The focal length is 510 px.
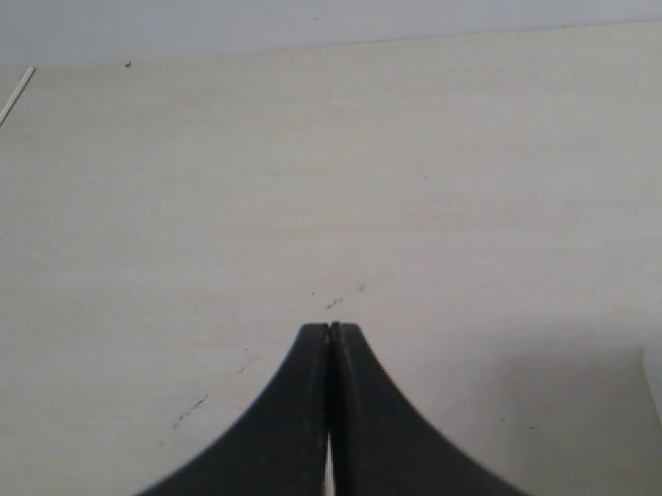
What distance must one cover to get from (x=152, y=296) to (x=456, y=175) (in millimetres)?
273

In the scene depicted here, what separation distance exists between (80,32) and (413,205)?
0.43m

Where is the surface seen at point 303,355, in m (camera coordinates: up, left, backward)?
(-0.025, 0.005, -0.097)

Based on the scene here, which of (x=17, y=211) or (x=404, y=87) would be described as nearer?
(x=17, y=211)

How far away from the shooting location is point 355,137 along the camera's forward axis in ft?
1.62

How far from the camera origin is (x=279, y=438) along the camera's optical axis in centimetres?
7.1

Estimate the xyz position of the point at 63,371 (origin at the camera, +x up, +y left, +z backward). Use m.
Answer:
(-0.102, 0.184, -0.356)

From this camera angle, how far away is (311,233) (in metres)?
0.42

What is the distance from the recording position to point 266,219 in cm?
43.3

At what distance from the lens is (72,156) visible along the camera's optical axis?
504 millimetres

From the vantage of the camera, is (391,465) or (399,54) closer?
(391,465)

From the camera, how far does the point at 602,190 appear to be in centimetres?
42.7

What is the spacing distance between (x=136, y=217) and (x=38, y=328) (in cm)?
11.5

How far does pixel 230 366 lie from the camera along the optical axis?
349 millimetres

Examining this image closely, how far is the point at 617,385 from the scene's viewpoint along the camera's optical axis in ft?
1.06

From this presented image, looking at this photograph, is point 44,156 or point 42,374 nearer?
point 42,374

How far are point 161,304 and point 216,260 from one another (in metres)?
0.05

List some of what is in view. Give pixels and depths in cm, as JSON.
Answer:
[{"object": "container", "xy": [654, 385], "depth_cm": 32.0}]
